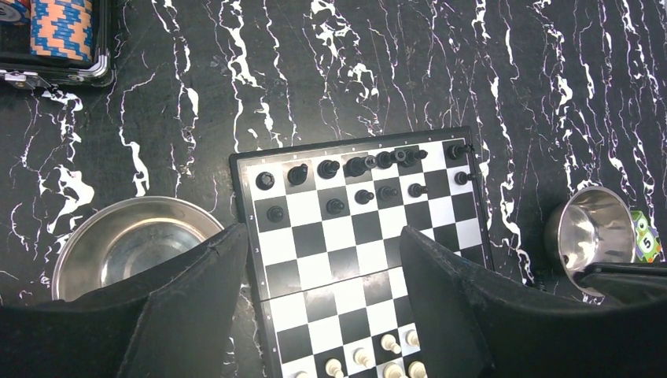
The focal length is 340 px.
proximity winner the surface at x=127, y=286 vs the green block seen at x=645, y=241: The surface at x=127, y=286.
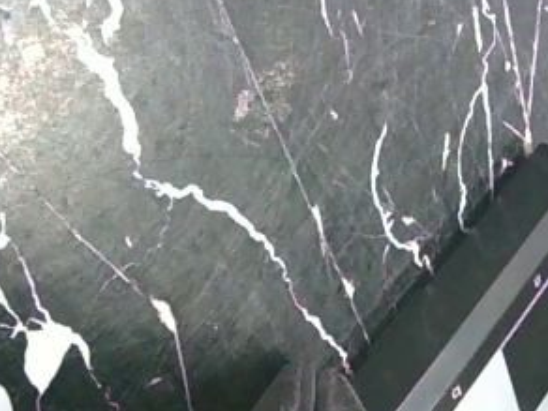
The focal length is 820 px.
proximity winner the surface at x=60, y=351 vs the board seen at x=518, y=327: The surface at x=60, y=351.
